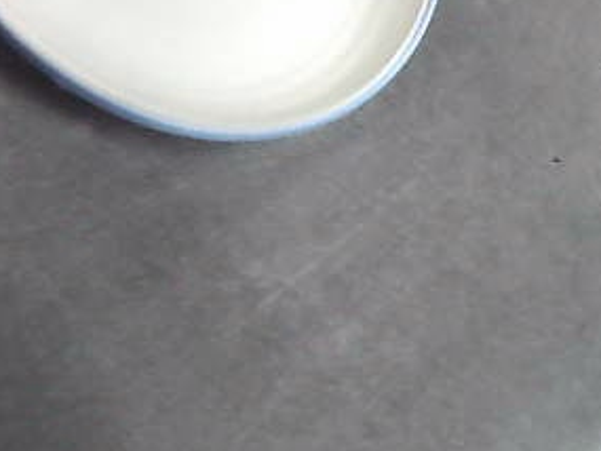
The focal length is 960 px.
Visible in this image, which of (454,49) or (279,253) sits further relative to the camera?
(454,49)

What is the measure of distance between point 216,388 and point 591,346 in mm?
177

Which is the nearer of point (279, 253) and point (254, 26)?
point (279, 253)

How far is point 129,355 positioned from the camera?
0.349m

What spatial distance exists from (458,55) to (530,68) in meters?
0.041

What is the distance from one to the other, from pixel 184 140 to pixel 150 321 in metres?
0.080

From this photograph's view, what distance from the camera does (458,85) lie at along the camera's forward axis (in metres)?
0.464

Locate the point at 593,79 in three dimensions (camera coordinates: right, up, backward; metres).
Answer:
(0.152, 0.076, -0.499)

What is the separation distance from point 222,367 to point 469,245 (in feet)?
0.431

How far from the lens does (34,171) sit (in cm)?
36.6

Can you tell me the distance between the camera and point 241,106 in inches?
15.97

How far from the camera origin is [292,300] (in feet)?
1.252

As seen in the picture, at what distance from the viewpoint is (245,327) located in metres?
0.369

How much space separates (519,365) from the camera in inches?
15.96

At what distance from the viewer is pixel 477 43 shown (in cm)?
48.1

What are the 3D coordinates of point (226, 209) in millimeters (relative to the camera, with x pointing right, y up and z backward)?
(-29, 6, -389)

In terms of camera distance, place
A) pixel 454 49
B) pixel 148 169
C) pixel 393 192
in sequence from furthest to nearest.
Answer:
pixel 454 49 > pixel 393 192 > pixel 148 169

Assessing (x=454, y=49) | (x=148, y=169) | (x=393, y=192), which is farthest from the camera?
(x=454, y=49)

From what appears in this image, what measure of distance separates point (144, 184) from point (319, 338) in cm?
9.0

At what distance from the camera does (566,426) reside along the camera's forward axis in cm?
39.9

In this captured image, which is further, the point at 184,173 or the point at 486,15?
the point at 486,15

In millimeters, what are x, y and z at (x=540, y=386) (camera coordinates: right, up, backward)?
(104, -70, -405)

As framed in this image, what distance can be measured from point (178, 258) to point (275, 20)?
0.404ft
